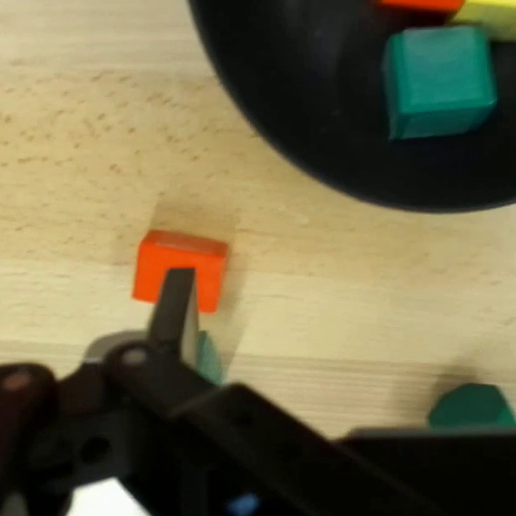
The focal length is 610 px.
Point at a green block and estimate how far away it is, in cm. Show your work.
Location: (438, 60)
Edges: (434, 27), (445, 134)
Apparent size = sqrt((445 - 434)^2 + (134 - 27)^2) = 108 px
Physical size: about 4.0 cm
Depth = focal length * physical size / apparent size = 610 * 4.0 / 108 = 22.6 cm
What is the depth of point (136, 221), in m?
0.276
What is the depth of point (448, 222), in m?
0.276
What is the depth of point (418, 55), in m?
0.221
